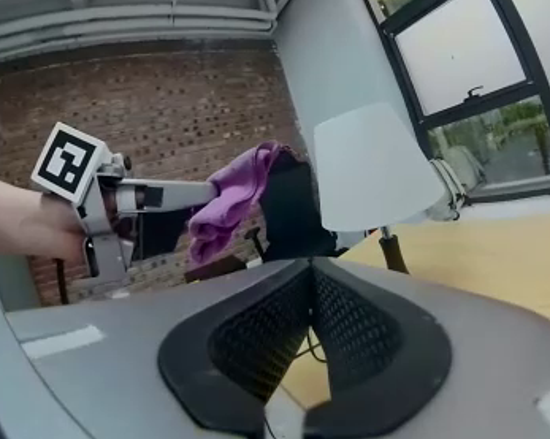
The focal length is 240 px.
Camera-to-spot seen at [371, 159] range? Answer in a sentence.
Answer:
In camera coordinates, the spot seen at [371, 159] has a depth of 0.30 metres.
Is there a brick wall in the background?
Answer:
Yes, there is
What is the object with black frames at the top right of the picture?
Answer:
A window
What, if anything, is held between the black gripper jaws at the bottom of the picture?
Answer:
Nothing
